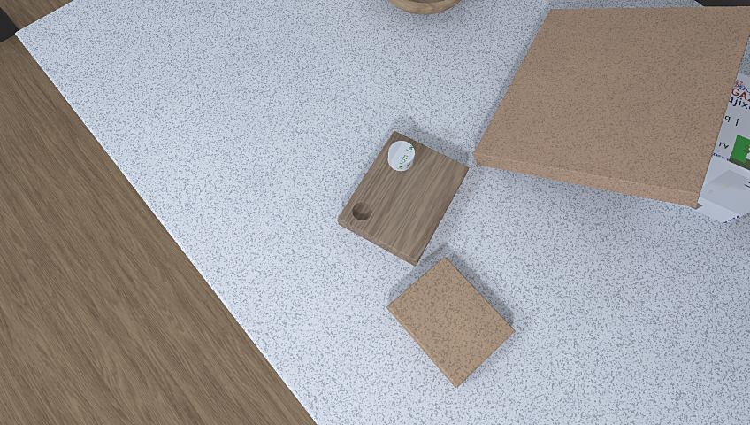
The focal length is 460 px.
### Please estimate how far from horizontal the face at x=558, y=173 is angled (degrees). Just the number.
89

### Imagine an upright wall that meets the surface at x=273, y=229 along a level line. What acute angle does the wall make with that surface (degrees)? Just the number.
90

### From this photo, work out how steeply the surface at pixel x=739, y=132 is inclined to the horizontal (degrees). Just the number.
0

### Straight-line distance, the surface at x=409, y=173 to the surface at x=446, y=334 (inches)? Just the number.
5

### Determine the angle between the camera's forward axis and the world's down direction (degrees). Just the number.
22

